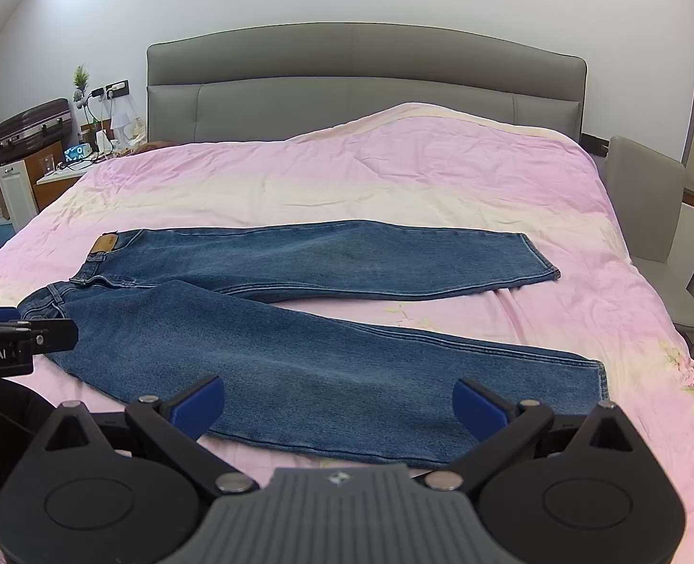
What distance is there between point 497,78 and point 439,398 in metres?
1.277

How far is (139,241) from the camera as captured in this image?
2.046 ft

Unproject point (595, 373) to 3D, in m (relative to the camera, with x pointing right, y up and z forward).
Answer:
(0.372, -0.133, 0.421)

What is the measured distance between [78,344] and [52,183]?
1.520 m

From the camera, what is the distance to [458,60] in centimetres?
112.2

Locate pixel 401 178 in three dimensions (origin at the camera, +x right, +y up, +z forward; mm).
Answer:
(146, 275, 903)

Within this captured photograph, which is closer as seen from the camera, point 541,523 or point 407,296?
point 541,523

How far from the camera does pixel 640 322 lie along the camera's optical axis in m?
0.491

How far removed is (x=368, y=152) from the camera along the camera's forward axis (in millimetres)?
1009

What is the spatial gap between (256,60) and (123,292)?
3.802 ft

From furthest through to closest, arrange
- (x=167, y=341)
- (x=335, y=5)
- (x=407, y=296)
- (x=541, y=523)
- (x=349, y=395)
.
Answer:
1. (x=335, y=5)
2. (x=407, y=296)
3. (x=167, y=341)
4. (x=349, y=395)
5. (x=541, y=523)

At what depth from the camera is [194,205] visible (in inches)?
31.02

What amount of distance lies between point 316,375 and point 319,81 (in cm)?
120.1

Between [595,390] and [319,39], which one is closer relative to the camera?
[595,390]

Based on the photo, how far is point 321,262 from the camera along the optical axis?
0.614m

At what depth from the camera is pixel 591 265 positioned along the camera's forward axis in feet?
2.036

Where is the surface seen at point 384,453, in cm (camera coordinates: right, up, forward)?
(4.0, -18.0, 34.0)

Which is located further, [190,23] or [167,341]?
[190,23]

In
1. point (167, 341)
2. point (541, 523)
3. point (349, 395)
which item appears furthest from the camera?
point (167, 341)

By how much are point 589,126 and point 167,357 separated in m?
1.755

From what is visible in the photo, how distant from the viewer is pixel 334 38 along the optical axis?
1145 millimetres

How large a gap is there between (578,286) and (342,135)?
89.6 cm

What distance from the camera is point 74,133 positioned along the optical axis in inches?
59.79
